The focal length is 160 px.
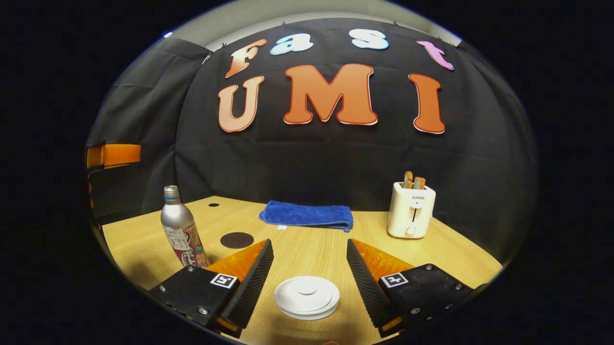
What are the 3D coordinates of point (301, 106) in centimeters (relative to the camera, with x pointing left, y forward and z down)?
(2.6, 53.9, -30.9)

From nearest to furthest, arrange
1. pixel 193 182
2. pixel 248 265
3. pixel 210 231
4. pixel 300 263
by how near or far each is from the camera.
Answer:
pixel 248 265 < pixel 300 263 < pixel 210 231 < pixel 193 182

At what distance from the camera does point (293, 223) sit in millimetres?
492

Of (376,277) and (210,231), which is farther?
(210,231)

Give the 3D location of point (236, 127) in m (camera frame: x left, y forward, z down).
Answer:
(0.332, 0.624, -0.261)

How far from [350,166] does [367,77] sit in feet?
1.355

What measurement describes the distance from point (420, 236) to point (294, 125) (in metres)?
0.618

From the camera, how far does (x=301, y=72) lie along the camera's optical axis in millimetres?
505

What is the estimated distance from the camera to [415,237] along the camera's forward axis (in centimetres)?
32.6

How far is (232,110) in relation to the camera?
0.614 meters

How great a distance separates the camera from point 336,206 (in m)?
0.593

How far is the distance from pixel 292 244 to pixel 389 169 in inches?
17.55

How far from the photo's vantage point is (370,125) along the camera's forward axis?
0.496 meters

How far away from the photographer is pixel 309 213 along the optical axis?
53.3 cm

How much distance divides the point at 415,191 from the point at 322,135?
0.384 m

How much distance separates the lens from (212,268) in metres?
0.080

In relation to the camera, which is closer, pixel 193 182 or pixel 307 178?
pixel 307 178

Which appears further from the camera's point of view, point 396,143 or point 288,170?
point 288,170

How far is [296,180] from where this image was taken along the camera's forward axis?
617 millimetres

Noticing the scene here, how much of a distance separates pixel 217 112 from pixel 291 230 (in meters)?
0.747

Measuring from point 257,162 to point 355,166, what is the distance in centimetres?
40.5

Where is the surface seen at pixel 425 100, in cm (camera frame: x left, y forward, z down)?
(-46.3, 39.3, -33.8)

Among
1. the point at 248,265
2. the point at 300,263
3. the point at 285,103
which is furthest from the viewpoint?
the point at 285,103
